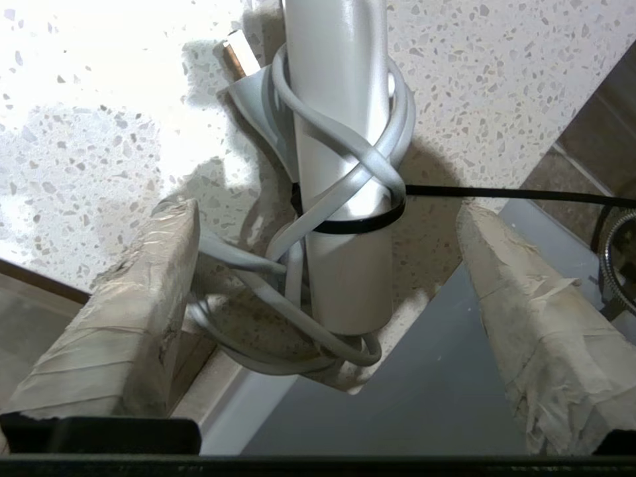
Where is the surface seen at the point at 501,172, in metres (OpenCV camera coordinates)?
(0.096, -0.035, 0.232)

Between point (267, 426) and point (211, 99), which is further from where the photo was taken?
point (267, 426)

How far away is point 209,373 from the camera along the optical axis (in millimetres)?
540

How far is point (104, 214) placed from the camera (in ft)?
0.613

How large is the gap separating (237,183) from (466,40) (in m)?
0.124

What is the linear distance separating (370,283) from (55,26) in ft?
0.512

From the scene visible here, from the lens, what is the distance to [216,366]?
536 mm

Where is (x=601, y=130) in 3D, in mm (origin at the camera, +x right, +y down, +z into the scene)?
(352, -135, 552)

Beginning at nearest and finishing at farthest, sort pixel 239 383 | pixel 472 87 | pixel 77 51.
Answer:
pixel 77 51
pixel 472 87
pixel 239 383

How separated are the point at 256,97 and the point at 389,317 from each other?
0.103 metres

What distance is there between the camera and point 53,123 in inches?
6.64

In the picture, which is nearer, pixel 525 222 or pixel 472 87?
pixel 472 87

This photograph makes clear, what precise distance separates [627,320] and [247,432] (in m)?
0.593

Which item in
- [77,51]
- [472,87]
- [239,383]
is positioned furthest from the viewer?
[239,383]

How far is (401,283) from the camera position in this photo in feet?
0.793

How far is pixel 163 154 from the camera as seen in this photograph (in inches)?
7.25

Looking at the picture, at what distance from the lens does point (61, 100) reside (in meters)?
0.167

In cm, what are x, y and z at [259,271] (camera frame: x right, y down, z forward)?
(-2.4, 1.3, 16.9)

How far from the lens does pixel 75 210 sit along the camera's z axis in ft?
0.601

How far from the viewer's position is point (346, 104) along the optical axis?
0.478 feet

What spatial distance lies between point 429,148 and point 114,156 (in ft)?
0.482

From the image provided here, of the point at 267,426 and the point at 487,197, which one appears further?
the point at 267,426

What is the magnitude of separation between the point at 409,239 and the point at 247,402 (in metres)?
0.404
